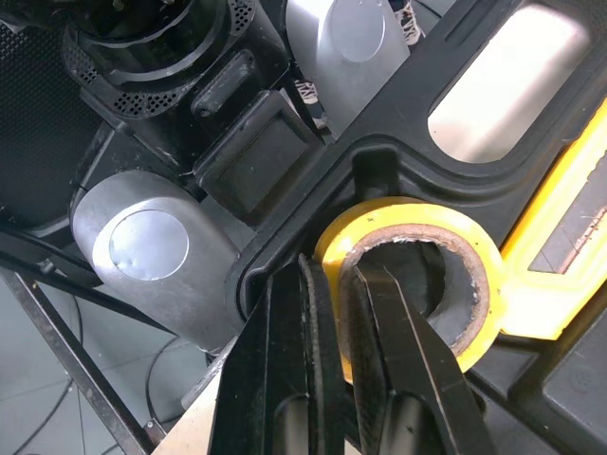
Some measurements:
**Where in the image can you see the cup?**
Cup not found

**Please identify which of the yellow tape roll near column 408, row 213 and the spot at pixel column 593, row 56 is nearest the camera.**
The yellow tape roll near column 408, row 213

